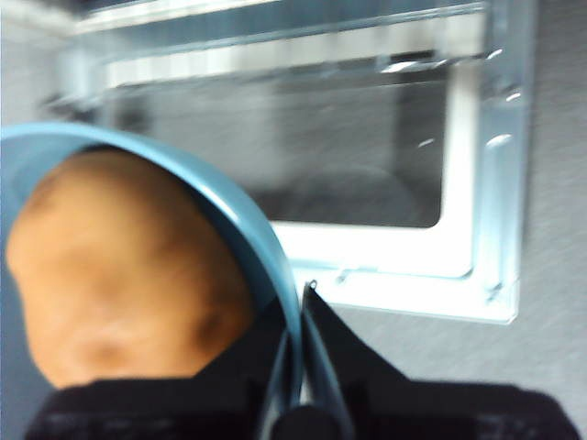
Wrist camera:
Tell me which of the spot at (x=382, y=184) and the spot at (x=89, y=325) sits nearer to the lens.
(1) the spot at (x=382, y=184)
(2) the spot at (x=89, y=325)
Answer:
(2) the spot at (x=89, y=325)
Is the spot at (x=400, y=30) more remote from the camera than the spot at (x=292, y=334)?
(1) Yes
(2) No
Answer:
(1) Yes
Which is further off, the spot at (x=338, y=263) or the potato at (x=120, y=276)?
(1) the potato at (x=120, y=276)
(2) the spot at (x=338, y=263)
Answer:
(2) the spot at (x=338, y=263)
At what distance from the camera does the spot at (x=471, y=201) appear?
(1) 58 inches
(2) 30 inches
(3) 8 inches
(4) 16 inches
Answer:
(3) 8 inches
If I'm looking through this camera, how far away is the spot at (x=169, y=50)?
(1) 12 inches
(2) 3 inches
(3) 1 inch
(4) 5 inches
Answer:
(1) 12 inches
